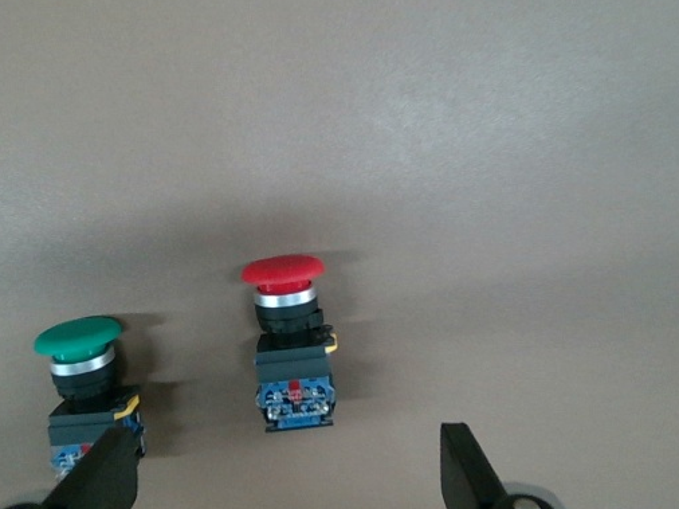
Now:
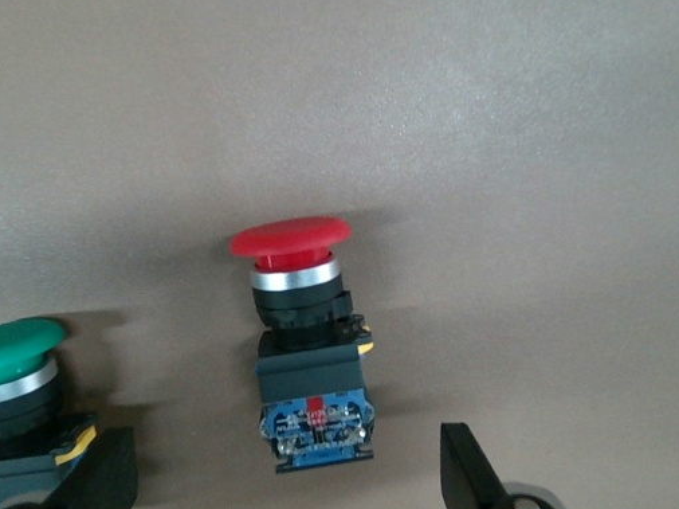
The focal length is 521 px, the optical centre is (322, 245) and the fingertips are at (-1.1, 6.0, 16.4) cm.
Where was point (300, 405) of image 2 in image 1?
[284, 386]
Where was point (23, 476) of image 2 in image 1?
[90, 425]
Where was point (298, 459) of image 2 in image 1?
[281, 423]
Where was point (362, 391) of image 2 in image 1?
[328, 377]
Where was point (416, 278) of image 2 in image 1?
[372, 300]
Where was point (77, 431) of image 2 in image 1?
[127, 397]
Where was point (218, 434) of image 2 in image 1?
[226, 404]
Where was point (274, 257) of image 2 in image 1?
[270, 284]
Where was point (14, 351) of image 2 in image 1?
[87, 340]
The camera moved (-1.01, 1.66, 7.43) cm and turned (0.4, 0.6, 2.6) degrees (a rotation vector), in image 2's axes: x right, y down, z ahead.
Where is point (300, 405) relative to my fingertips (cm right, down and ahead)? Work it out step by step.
In image 1: (284, 386)
Lens distortion: small
Without the rotation = (284, 386) rotated by (-0.4, -0.6, -2.6) degrees = (285, 392)
Shift in x = 285 - 300 = -15 px
Pixels from centre = 285 - 322 = -37 px
Depth = (focal length * move right - pixels from centre * move ahead) / shift = (521 * (-1.01) - (-37) * 7.43) / (-15) = (-526.21 - (-274.91)) / (-15) = -251.3 / (-15) = 16.8 cm
Right of the camera = (x - centre x) * depth / focal length = (300 - 322) * 16.8 / 521 = -0.7 cm
Down from the camera = (y - centre y) * depth / focal length = (405 - 245) * 16.8 / 521 = 5.2 cm
From the fingertips = (right, down, depth) - fingertips = (-0.7, 5.2, 16.8) - (-1.1, 6.0, 16.4) = (0.4, -0.8, 0.4) cm
Between the fingers? yes
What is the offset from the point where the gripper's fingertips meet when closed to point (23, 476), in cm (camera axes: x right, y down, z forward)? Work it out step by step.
In image 1: (90, 425)
Lens distortion: small
Without the rotation = (90, 425) rotated by (-0.4, -0.6, -2.6) degrees = (91, 440)
Shift in x = 91 - 23 = 68 px
Pixels from centre = 91 - 322 = -231 px
Depth = (focal length * move right - pixels from centre * move ahead) / shift = (521 * (-1.01) - (-231) * 7.43) / 68 = (-526.21 - (-1716.33)) / 68 = 1190.12 / 68 = 17.5 cm
Right of the camera ~ -10.2 cm
Down from the camera ~ 7.9 cm
From the fingertips = (right, down, depth) - fingertips = (-10.2, 7.9, 17.5) - (-1.1, 6.0, 16.4) = (-9.1, 1.9, 1.1) cm
Between the fingers? no
